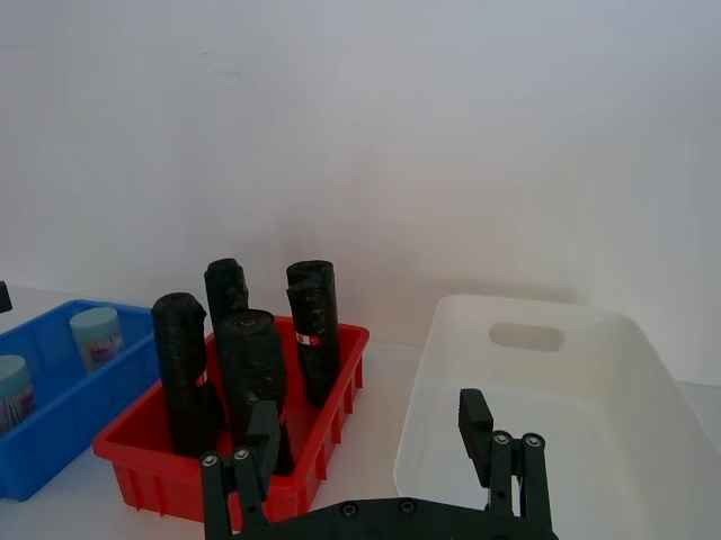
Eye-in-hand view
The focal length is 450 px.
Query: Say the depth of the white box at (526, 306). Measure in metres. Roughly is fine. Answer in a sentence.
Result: From the lens, the white box at (526, 306) is about 0.48 metres away.
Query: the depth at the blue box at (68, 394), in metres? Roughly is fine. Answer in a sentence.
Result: From where the picture was taken, the blue box at (68, 394) is about 0.41 metres away.
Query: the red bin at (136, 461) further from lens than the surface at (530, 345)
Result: no
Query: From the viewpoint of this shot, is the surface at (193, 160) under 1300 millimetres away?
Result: yes
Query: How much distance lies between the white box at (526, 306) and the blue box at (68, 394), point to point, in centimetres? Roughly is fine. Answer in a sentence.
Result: A string stretched from the white box at (526, 306) to the blue box at (68, 394) would measure 46 centimetres.
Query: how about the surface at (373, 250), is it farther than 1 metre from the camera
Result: no
